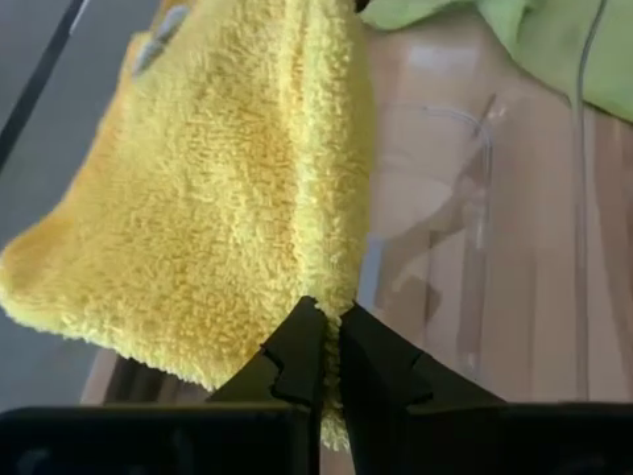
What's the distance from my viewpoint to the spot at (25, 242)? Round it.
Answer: ~16 cm
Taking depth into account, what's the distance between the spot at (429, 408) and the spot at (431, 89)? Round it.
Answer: ~26 cm
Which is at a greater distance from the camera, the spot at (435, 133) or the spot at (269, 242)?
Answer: The spot at (435, 133)
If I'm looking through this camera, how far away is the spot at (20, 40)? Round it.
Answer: ~158 cm
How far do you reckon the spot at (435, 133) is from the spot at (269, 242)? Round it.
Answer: ~18 cm
